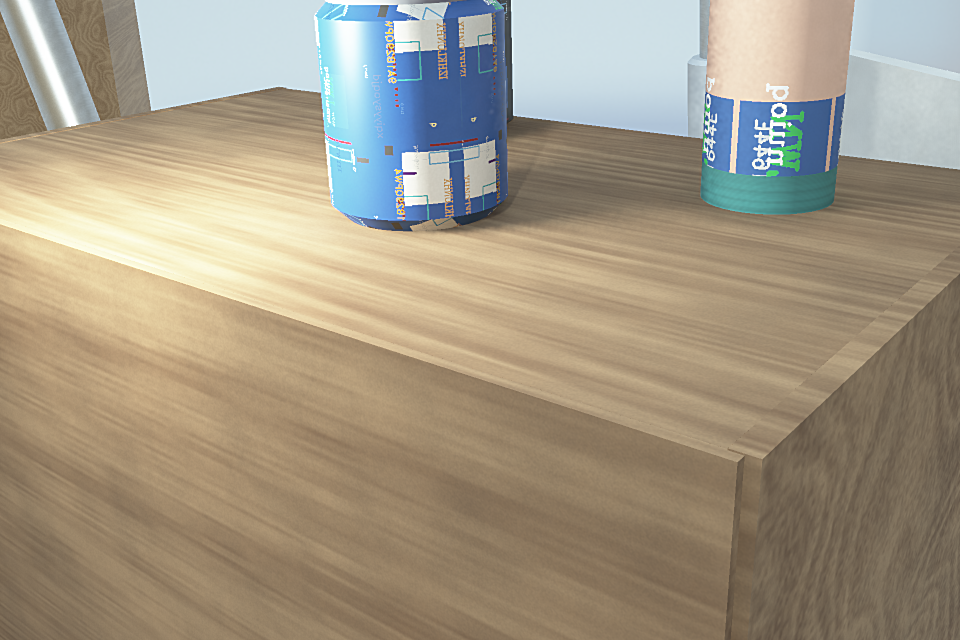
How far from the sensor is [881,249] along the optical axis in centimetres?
34.8

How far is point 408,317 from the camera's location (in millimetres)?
304

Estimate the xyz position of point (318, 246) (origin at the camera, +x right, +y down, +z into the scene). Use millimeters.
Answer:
(-59, -27, 371)

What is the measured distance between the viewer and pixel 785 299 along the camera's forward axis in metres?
0.308

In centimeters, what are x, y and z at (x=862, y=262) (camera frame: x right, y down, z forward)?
(12.7, -1.9, 33.6)

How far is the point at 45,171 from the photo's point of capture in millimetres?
497

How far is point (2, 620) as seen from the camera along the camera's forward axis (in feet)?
1.859

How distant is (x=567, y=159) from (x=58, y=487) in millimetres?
280

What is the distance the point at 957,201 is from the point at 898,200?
0.022m

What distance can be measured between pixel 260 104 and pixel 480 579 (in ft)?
1.464

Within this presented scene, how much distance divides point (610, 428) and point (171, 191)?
284 mm

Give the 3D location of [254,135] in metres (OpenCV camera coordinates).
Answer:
(-0.125, -0.102, 0.562)

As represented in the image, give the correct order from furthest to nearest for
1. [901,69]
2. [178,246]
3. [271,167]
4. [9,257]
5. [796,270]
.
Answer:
[901,69], [271,167], [9,257], [178,246], [796,270]

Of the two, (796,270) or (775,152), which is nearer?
(796,270)

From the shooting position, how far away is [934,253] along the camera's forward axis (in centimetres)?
34.2

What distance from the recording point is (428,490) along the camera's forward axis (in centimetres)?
29.0

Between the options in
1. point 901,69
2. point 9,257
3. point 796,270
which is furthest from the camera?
point 901,69

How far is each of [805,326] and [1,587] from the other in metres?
0.462

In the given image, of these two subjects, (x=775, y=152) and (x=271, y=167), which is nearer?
(x=775, y=152)

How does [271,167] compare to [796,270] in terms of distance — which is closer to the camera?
[796,270]

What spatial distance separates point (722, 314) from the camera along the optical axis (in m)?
0.298

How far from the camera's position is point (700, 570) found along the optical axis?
0.773 feet

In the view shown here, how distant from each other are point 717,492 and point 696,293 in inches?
4.00
